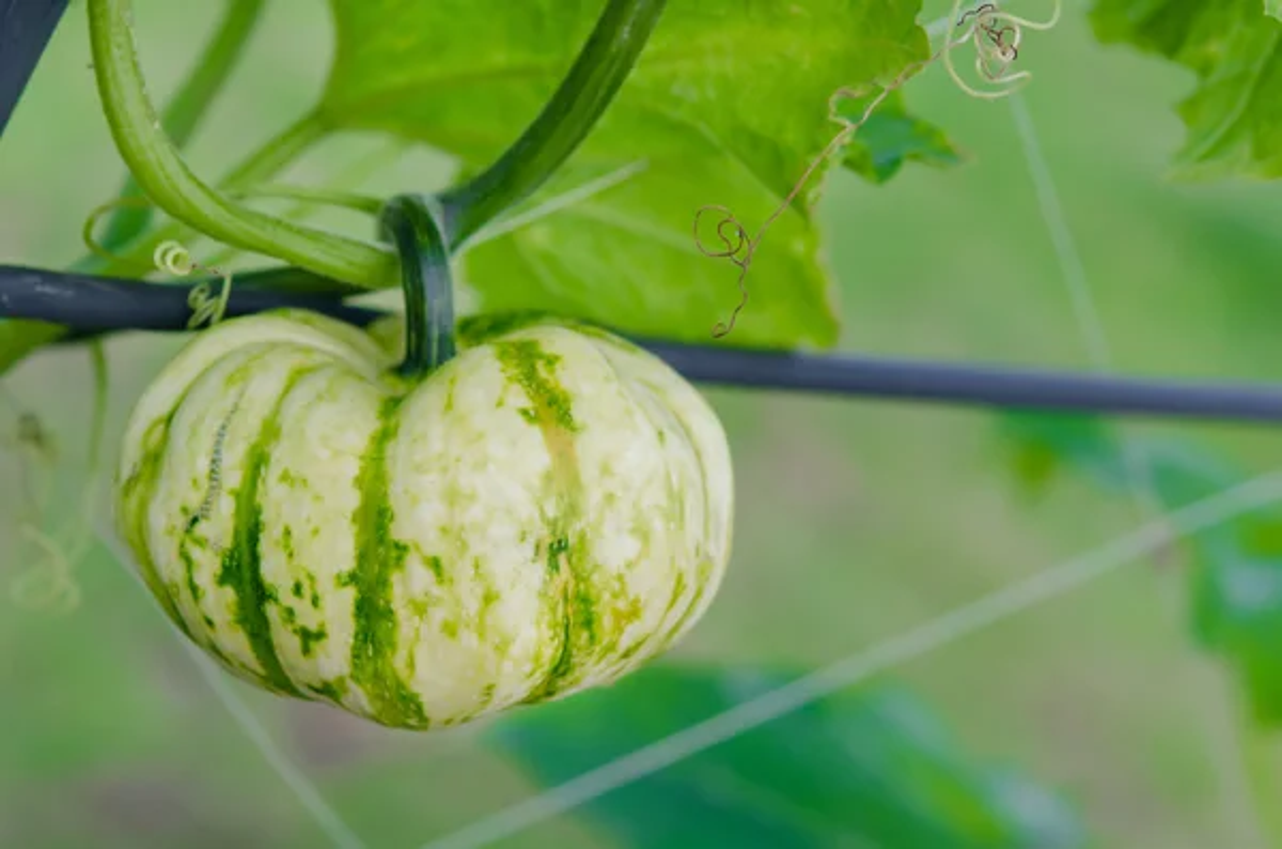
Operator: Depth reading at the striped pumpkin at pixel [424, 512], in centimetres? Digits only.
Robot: 37.9
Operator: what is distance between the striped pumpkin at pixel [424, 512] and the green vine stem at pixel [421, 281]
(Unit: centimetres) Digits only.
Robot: 4.5
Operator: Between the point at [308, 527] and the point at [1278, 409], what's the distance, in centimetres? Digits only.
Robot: 26.4
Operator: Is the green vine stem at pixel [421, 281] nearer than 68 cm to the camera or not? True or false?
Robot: True.
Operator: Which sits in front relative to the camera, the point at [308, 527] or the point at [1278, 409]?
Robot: point at [308, 527]
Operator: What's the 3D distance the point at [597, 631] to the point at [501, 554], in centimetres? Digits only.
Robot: 2.3
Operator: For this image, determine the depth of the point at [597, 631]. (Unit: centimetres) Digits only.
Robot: 38.8
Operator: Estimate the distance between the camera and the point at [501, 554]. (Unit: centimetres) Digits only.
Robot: 37.7
